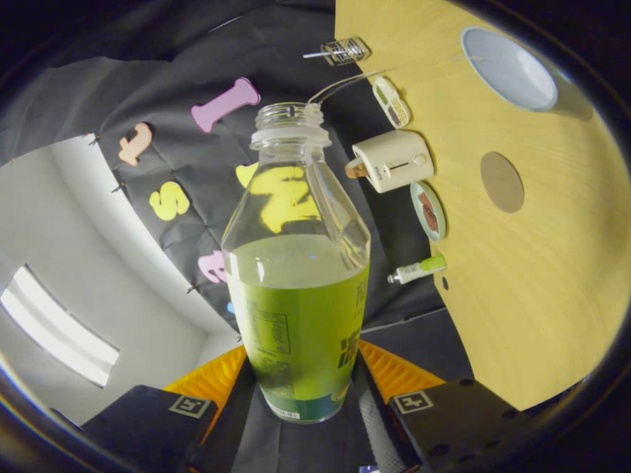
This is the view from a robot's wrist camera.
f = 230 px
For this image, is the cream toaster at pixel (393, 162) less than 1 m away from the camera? yes
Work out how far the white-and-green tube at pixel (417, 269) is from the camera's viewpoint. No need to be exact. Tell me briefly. 0.76 m or so.
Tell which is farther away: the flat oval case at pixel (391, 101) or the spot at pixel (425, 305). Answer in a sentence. My answer is the spot at pixel (425, 305).
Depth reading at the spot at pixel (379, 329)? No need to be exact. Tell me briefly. Roughly 1.08 m from the viewpoint.
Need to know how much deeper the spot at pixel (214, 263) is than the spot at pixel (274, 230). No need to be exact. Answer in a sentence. It's 1.08 m deeper.
